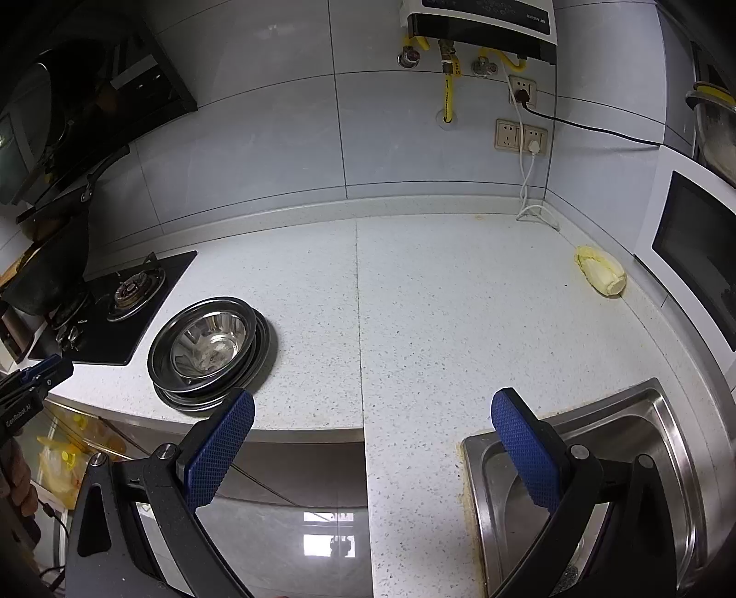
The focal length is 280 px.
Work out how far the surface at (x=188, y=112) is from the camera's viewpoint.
About 44 cm.
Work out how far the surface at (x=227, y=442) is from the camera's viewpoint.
About 8 cm.
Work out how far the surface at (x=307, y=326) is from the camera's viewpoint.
About 42 cm.
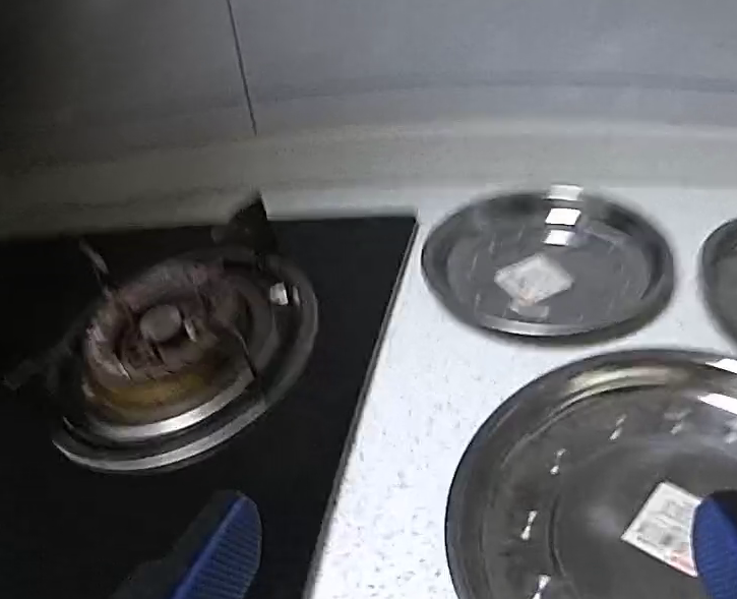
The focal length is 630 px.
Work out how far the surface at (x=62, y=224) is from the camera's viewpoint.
About 61 cm.
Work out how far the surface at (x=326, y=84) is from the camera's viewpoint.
About 52 cm.
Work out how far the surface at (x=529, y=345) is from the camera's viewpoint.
About 36 cm.
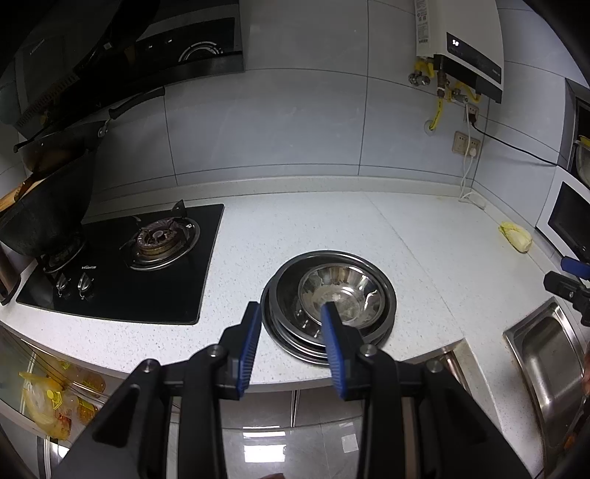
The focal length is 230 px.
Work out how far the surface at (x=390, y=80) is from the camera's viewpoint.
About 50 cm.
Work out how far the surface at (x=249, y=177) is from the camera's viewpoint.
About 66 cm.
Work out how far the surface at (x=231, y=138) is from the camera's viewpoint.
About 58 cm.
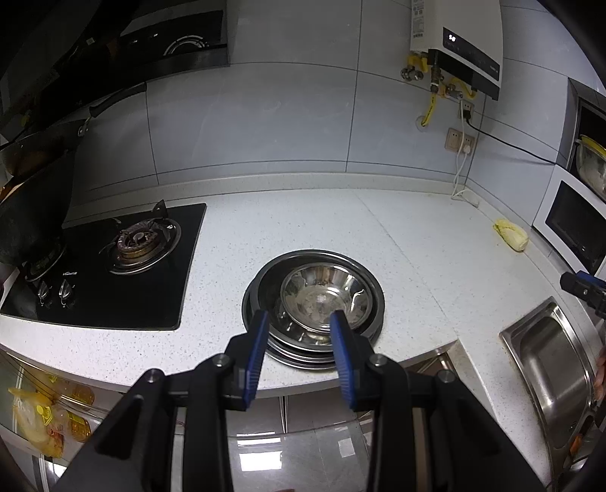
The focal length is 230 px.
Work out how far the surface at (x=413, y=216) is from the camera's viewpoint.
About 60 cm.
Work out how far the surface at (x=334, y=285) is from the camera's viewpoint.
About 37 cm.
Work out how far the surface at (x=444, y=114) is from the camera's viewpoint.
About 59 cm.
